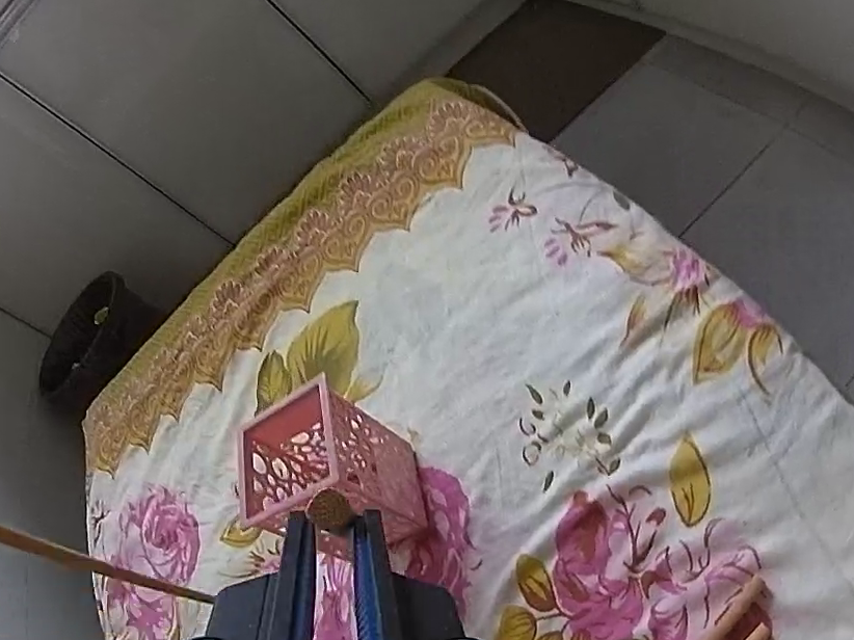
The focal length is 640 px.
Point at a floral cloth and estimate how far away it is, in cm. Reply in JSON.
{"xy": [625, 442], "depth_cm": 34.3}
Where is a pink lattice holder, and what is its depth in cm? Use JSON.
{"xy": [343, 436], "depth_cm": 37.9}
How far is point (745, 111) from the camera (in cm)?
71.4
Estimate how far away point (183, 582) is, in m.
0.547
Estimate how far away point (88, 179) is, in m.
1.105
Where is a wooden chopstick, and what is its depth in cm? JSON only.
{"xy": [747, 596], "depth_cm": 25.4}
